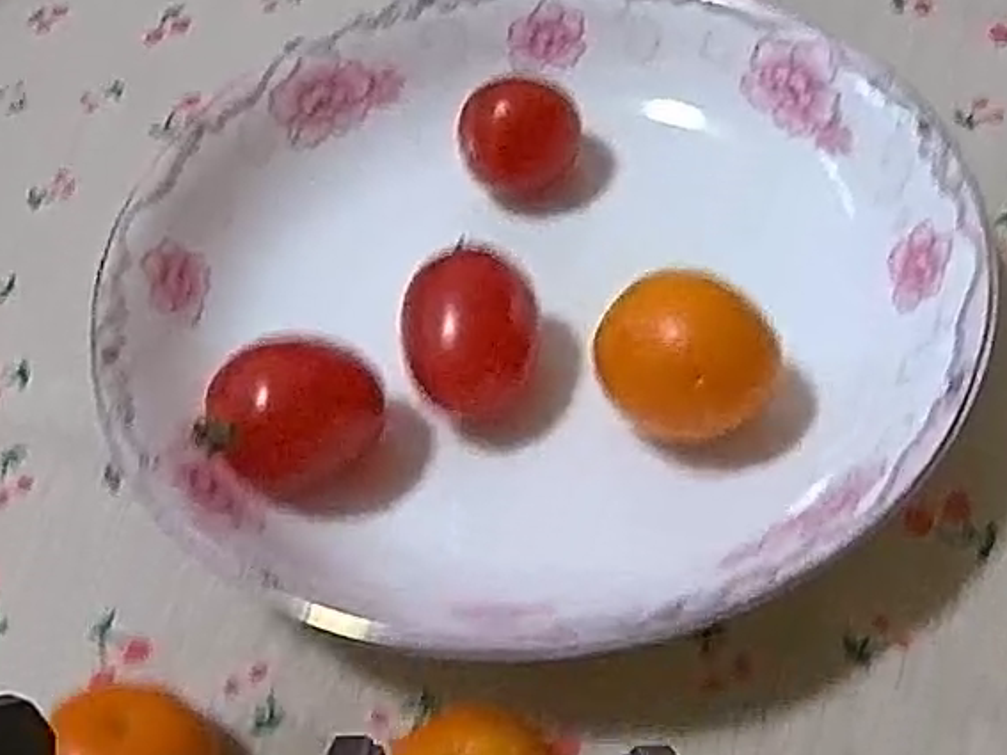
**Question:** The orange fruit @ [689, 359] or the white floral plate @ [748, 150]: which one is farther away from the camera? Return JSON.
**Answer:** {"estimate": "white floral plate"}

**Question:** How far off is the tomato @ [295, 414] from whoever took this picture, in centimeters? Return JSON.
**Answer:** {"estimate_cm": 24.7}

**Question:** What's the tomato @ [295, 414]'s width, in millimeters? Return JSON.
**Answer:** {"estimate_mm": 31}

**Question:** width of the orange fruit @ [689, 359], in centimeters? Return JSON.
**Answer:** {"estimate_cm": 3.2}

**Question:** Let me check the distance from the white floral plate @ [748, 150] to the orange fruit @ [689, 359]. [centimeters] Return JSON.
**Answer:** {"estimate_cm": 8.3}

